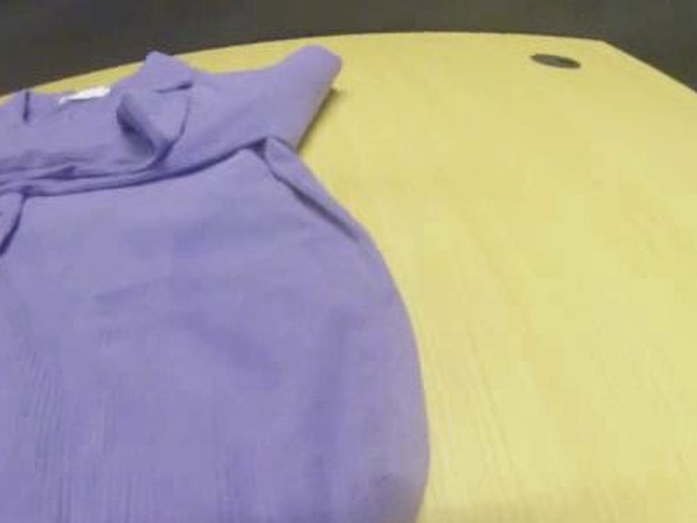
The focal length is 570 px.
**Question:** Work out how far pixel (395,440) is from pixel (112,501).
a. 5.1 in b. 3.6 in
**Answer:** b

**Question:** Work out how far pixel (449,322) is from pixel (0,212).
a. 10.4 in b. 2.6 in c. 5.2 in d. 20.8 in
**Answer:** a

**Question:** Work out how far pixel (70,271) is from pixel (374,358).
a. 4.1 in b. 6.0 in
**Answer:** b

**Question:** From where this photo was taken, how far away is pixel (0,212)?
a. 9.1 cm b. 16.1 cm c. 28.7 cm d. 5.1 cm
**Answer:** c

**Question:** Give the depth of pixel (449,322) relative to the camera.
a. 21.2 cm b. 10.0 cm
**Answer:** a

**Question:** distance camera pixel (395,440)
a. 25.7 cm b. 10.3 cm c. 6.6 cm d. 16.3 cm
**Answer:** d

